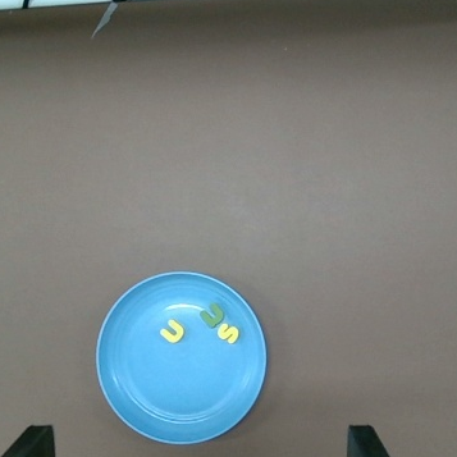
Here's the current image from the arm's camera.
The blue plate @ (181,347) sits 59.2 cm from the camera.
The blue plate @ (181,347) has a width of 19.7 cm.
